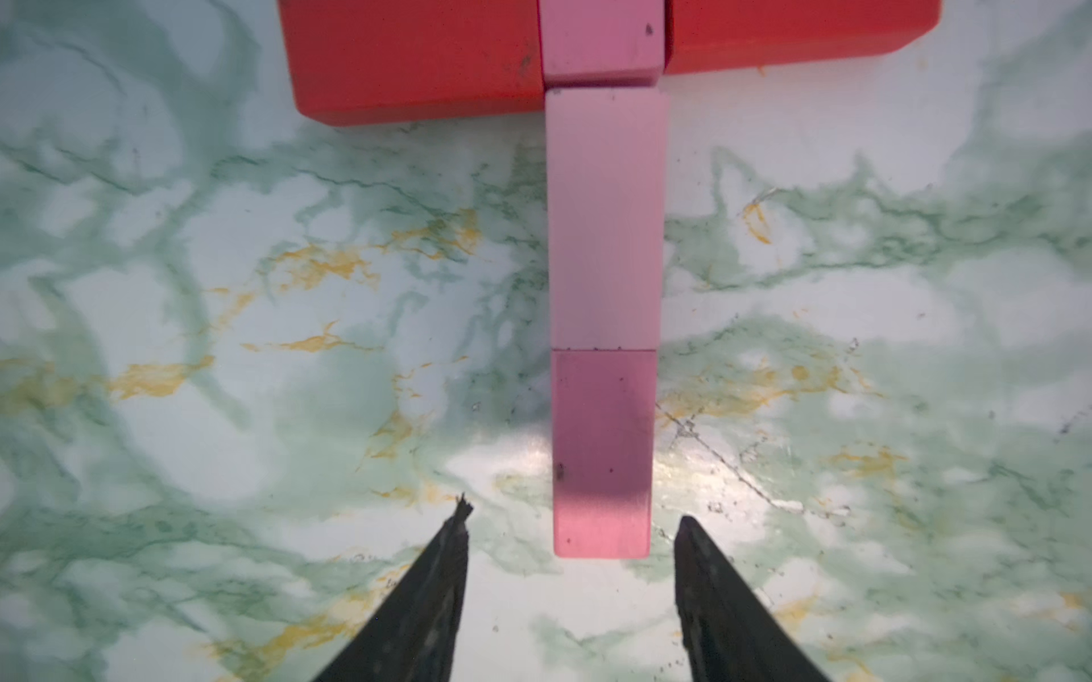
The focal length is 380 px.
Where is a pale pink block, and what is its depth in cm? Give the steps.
Position in the image: (602, 219)
Endpoints: (547, 219), (663, 219)
Size in pixels = 663 − 547 = 116 px
Physical size ≈ 2.9 cm
Depth = focal length × physical size / size in pixels = 380 × 2.9 / 116 = 9.5 cm
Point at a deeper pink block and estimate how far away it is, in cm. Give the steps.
Position in the image: (602, 450)
Endpoints: (604, 350), (604, 558)
Size in pixels = 558 − 350 = 208 px
Physical size ≈ 5.9 cm
Depth = focal length × physical size / size in pixels = 380 × 5.9 / 208 = 10.8 cm
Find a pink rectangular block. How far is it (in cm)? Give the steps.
Position in the image: (599, 40)
Endpoints: (542, 44), (665, 44)
Size in pixels = 665 − 542 = 123 px
Physical size ≈ 2.8 cm
Depth = focal length × physical size / size in pixels = 380 × 2.8 / 123 = 8.7 cm
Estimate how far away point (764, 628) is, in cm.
6.3
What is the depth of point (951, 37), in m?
0.101
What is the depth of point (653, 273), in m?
0.098
